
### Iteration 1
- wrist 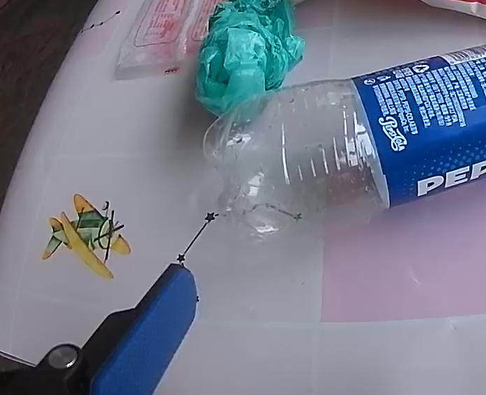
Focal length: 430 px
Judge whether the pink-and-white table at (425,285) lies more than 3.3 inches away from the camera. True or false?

true

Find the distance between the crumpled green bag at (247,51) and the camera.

approx. 8.1 inches

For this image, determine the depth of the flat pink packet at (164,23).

approx. 13.0 inches

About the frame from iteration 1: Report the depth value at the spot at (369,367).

approx. 6.6 inches

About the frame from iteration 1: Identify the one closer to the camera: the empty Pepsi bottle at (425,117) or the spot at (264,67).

the empty Pepsi bottle at (425,117)


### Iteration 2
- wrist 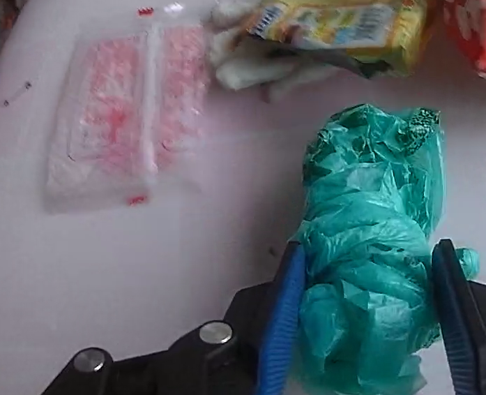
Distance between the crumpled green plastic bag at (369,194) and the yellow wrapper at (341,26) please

approx. 3.5 inches

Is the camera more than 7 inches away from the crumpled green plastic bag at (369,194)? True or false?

false

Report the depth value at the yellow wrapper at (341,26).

approx. 6.9 inches

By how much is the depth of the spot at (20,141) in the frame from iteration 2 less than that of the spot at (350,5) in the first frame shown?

2.2 inches


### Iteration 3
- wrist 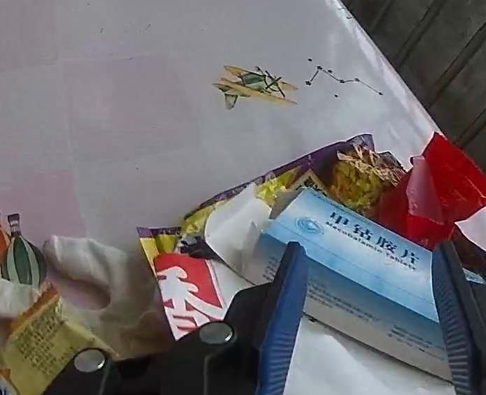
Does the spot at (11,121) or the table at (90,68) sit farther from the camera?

the table at (90,68)


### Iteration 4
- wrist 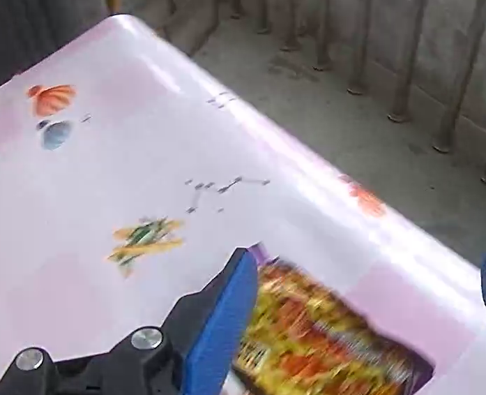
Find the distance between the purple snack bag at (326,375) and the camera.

approx. 10.4 inches

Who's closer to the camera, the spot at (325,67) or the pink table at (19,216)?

the pink table at (19,216)


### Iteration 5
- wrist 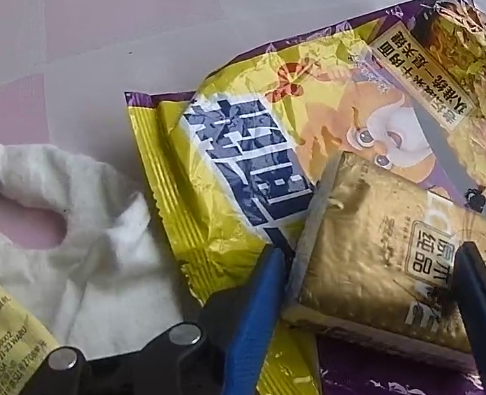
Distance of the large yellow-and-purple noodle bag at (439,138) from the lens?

approx. 6.7 inches

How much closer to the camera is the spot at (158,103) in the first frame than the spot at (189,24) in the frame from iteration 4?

39.0 inches

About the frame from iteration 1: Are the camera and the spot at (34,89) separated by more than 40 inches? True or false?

true

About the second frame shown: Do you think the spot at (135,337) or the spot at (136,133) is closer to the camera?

the spot at (135,337)

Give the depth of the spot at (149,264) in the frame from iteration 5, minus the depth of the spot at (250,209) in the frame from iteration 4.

-8.9 inches

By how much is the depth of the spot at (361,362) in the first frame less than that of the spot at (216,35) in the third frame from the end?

7.7 inches

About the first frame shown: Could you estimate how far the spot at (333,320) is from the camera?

approx. 7.2 inches

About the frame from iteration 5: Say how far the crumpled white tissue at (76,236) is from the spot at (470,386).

approx. 5.7 inches

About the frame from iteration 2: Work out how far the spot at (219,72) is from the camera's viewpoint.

approx. 8.3 inches

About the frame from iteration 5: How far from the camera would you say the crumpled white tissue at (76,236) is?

approx. 5.8 inches

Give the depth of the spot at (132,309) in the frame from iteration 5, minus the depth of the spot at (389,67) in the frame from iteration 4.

-36.2 inches

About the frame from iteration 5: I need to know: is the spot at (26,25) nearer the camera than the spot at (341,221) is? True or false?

false

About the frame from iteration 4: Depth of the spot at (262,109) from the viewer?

approx. 45.1 inches

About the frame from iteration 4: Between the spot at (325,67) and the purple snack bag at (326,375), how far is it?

approx. 43.1 inches

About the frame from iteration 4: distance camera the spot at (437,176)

approx. 36.4 inches

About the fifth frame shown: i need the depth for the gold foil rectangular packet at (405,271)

approx. 4.4 inches

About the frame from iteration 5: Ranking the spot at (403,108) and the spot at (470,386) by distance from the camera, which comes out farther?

the spot at (403,108)

